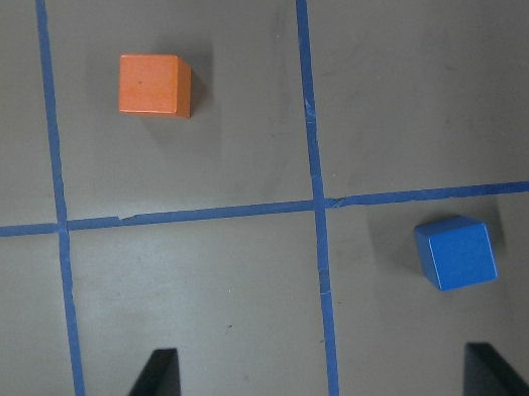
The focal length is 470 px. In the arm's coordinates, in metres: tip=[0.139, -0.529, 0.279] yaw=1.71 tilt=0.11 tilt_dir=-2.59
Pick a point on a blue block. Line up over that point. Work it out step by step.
Blue block: at (455, 252)
Spot straight below the gripper: (311, 251)
Gap right in the picture ≈ 0.119 m
Gap up in the picture ≈ 0.005 m
Picture right, in the arm's axes = (cos(yaw), sin(yaw)) = (cos(1.71), sin(1.71)) = (-0.139, 0.990)
Picture up, in the arm's axes = (-sin(yaw), cos(yaw)) = (-0.990, -0.139)
Move = gap right · picture right + gap up · picture up = 0.119 · (-0.139, 0.990) + 0.005 · (-0.990, -0.139) = (-0.021, 0.117) m
New position = tip + move = (0.139, -0.529) + (-0.021, 0.117) = (0.118, -0.412) m
Length of the move = √((-0.021)² + 0.117²) = 0.119 m
Already lined up (within 0.02 m)? 0.119 ≥ 0.02, so no
